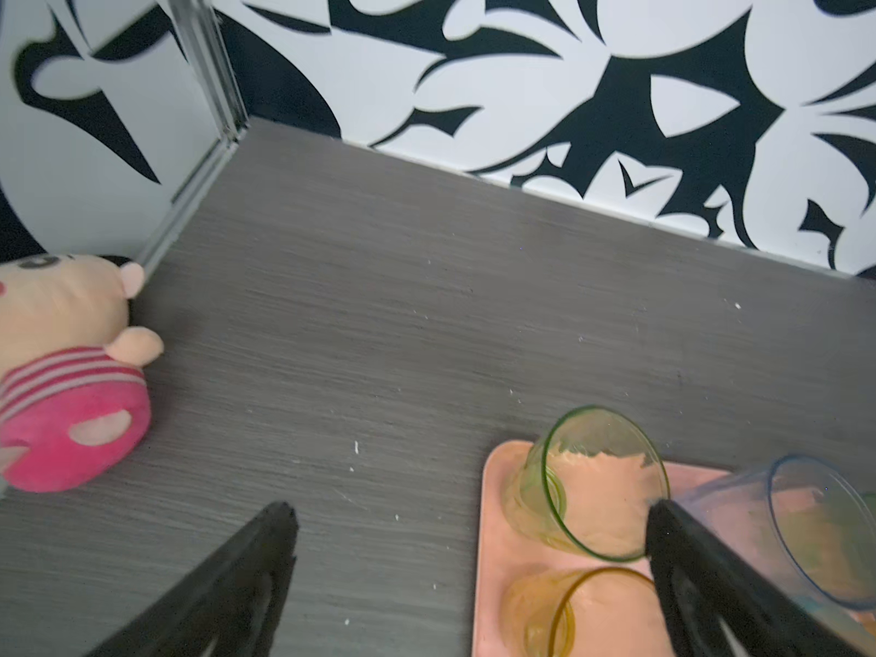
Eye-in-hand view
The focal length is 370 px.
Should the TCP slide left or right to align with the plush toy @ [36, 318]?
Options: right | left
left
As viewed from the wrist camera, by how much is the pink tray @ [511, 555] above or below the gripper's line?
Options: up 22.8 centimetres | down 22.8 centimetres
down 22.8 centimetres
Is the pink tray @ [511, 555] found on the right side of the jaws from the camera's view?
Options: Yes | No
Yes
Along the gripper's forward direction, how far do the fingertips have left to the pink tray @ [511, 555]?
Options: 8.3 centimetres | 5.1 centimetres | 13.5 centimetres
13.5 centimetres
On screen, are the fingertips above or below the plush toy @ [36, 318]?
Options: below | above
below
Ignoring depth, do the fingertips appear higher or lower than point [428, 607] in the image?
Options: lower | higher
higher
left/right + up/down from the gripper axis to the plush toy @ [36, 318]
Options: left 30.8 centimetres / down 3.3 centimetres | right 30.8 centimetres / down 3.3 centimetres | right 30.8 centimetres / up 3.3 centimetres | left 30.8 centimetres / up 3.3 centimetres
left 30.8 centimetres / down 3.3 centimetres
